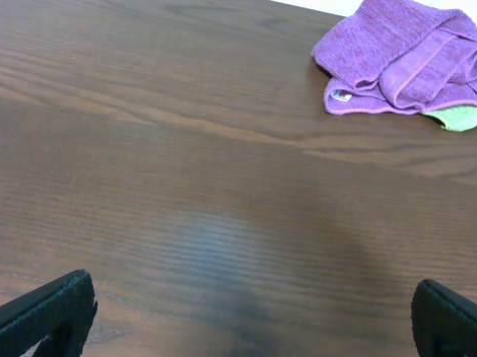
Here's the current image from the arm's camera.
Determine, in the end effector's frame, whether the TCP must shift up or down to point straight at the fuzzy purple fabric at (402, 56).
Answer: Up.
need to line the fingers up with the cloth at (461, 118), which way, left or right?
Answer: Right.
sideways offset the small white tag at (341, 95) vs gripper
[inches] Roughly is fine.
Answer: 4in right.
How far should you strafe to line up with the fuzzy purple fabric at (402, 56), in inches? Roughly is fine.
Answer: 7in right.
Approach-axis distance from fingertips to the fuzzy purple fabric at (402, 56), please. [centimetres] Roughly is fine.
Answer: 35cm.
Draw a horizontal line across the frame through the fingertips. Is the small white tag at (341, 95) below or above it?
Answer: Above.
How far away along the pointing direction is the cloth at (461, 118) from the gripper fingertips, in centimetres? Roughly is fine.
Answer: 31cm.
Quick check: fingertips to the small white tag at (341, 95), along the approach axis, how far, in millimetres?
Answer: 308mm.
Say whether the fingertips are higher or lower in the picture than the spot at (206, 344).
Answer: Higher.
